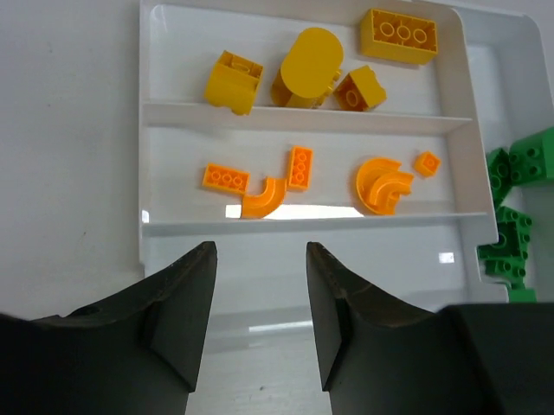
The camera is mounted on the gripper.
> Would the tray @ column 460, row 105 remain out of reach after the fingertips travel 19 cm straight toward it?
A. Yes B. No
A
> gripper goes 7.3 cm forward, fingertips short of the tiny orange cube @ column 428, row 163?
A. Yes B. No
A
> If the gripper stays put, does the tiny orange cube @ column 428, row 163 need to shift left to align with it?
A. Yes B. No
A
